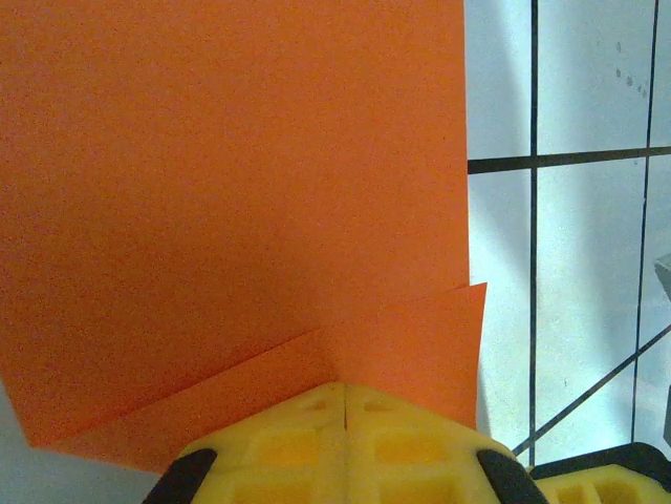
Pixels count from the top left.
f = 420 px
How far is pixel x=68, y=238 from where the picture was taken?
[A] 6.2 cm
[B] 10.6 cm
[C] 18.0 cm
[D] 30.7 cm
A
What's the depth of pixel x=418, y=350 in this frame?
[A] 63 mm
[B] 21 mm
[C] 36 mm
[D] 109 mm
D
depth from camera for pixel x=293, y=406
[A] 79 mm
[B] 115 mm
A
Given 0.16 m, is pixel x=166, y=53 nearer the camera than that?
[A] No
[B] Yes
B
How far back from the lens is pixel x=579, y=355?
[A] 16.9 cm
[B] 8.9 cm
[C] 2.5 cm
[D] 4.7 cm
A
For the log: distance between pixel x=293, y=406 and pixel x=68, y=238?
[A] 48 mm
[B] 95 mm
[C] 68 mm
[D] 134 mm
A
